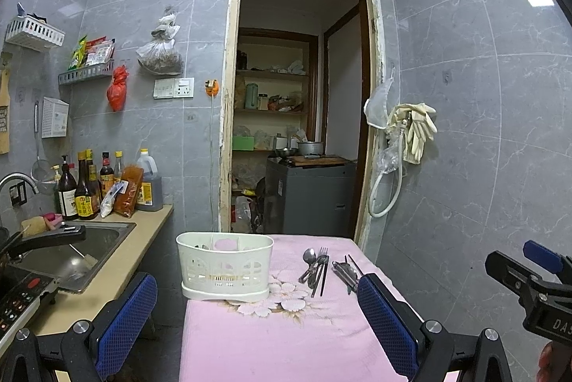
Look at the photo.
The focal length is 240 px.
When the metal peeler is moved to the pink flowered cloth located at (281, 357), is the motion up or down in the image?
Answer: down
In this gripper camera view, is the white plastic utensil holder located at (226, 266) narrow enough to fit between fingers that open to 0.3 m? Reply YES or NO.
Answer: YES
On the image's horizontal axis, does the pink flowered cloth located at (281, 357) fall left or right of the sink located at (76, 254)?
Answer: right
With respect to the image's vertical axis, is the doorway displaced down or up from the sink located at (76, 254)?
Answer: up
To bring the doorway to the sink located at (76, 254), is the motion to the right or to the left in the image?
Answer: left
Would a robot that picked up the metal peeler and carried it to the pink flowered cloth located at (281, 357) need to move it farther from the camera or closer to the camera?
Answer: closer
